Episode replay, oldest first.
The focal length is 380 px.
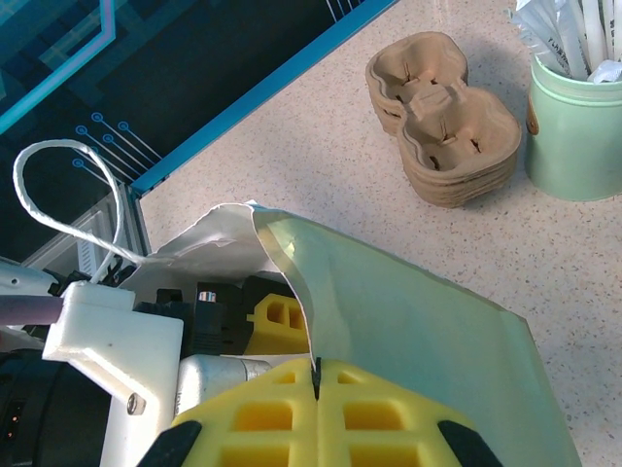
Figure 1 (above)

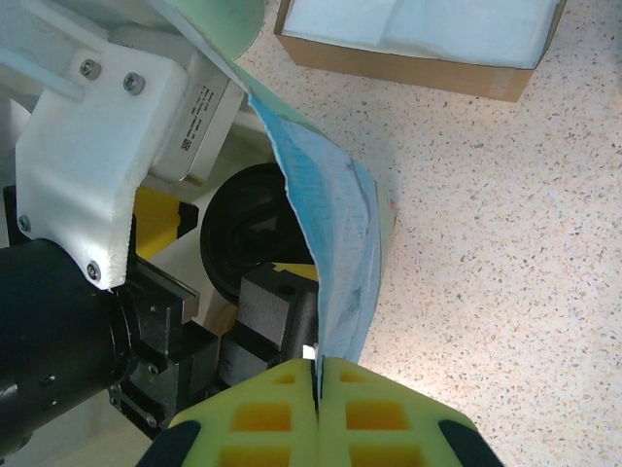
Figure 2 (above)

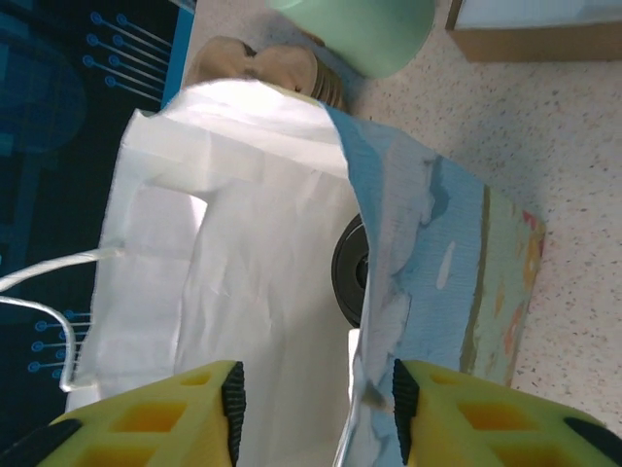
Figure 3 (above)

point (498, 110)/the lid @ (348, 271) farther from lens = point (498, 110)
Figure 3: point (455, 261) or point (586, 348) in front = point (455, 261)
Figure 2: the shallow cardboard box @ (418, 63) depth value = 29.5 centimetres
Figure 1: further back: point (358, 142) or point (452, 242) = point (358, 142)
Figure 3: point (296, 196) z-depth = 24.8 centimetres
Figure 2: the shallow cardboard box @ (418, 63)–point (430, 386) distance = 26.6 centimetres
